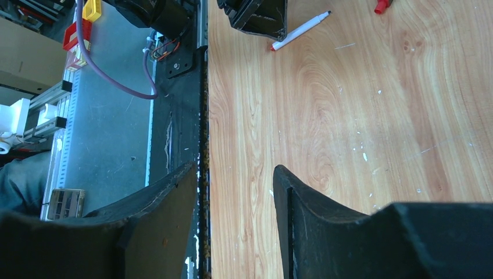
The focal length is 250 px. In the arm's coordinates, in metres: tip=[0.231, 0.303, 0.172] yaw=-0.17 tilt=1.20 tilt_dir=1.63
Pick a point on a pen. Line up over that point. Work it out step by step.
Pen: pixel (315, 20)
Spot straight below the gripper: (313, 185)
Gap right in the picture: about 0.023 m
Gap up in the picture: about 0.206 m
Picture right, in the arm's axes = (cos(yaw), sin(yaw)) = (cos(-0.17), sin(-0.17)) = (0.986, -0.169)
Picture up, in the arm's axes = (-sin(yaw), cos(yaw)) = (0.169, 0.986)
Move = gap right * picture right + gap up * picture up = 0.023 * (0.986, -0.169) + 0.206 * (0.169, 0.986) = (0.057, 0.199) m
Target = tip + move = (0.231, 0.303) + (0.057, 0.199) = (0.288, 0.502) m
Distance to move = sqrt(0.057^2 + 0.199^2) = 0.207 m
Lined up before the move (within 0.02 m)? 0.207 >= 0.02, so no
